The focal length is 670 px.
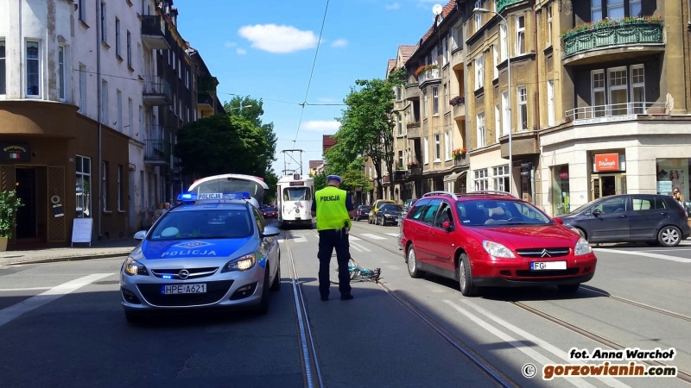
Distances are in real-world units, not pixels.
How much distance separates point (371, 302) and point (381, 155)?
50.1 m

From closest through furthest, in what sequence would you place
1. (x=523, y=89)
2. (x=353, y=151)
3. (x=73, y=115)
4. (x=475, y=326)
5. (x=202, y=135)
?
(x=475, y=326)
(x=73, y=115)
(x=523, y=89)
(x=202, y=135)
(x=353, y=151)

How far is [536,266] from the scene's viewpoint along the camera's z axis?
30.2 ft

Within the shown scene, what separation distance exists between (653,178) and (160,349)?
23.9 meters

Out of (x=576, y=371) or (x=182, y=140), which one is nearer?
(x=576, y=371)

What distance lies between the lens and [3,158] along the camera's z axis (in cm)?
2147

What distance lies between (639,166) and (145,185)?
83.0 ft

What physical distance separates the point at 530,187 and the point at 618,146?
682 cm

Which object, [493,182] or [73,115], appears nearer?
[73,115]

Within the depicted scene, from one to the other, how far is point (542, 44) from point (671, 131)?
7.28 m

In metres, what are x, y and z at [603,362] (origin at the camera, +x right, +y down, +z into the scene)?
(2.33, 1.53, 6.09)

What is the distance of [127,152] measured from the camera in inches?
1265

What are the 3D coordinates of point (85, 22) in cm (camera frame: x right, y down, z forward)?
(-983, -647, 2536)

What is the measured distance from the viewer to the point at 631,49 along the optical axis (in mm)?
25938

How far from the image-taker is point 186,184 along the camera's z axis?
5497cm

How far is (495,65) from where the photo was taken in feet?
118

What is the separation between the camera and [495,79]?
3562 cm

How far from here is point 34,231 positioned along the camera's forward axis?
23.0 meters

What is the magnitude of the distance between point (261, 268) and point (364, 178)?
205 ft

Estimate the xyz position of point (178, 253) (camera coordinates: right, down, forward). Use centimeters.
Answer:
(-204, 73, 820)

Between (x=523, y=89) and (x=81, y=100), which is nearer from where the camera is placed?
(x=81, y=100)

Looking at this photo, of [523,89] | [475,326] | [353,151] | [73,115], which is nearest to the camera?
[475,326]

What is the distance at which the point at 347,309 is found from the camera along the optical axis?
9.27 meters
